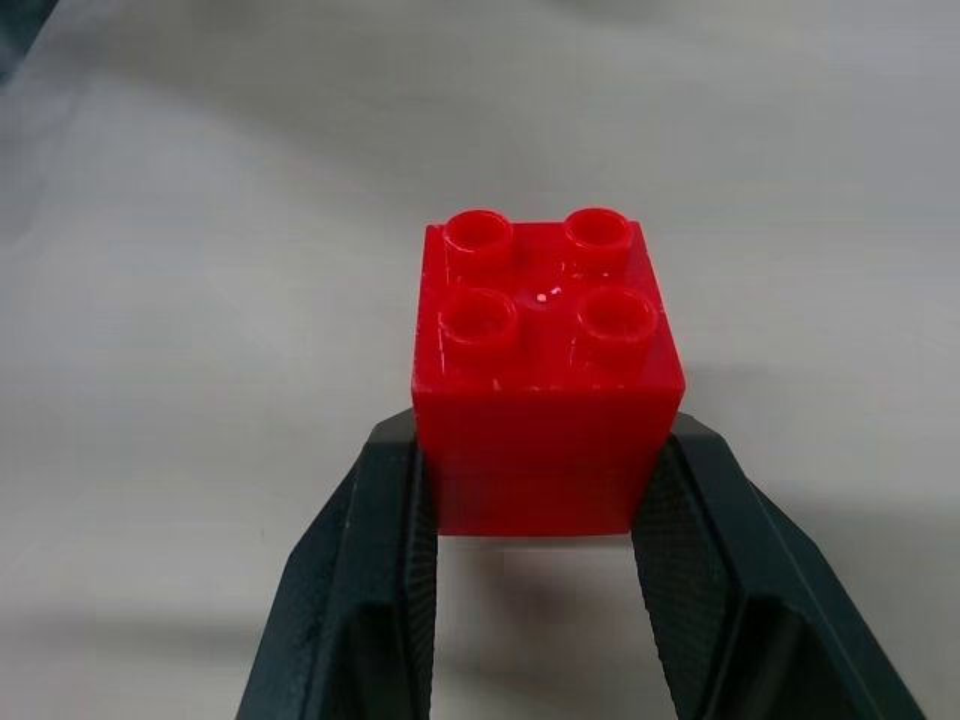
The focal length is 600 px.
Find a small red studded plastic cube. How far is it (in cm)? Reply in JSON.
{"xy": [548, 375], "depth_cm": 6.9}
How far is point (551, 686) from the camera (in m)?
0.085
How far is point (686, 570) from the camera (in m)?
0.068
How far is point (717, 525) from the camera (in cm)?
6.3
